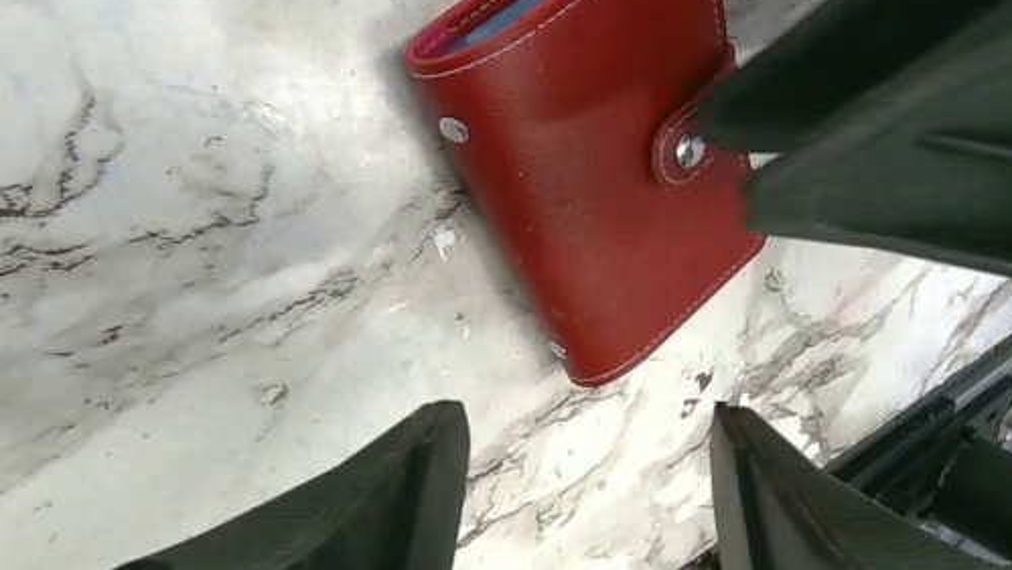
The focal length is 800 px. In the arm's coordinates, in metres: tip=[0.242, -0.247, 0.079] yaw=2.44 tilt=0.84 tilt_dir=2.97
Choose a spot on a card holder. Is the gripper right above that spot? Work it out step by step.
Card holder: at (564, 110)
Spot straight below the gripper: (405, 309)
Error right in the picture ≈ 0.033 m
Error up in the picture ≈ 0.046 m
Picture right, in the arm's axes = (cos(yaw), sin(yaw)) = (cos(2.44), sin(2.44)) = (-0.764, 0.645)
Picture up, in the arm's axes = (-sin(yaw), cos(yaw)) = (-0.645, -0.764)
Move = error right × picture right + error up × picture up = 0.033 × (-0.764, 0.645) + 0.046 × (-0.645, -0.764) = (-0.055, -0.014) m
Target = tip + move = (0.242, -0.247) + (-0.055, -0.014) = (0.187, -0.261) m
Distance to move = √((-0.055)² + (-0.014)²) = 0.057 m
Lined up (within 0.02 m)? 0.057 ≥ 0.02, so no
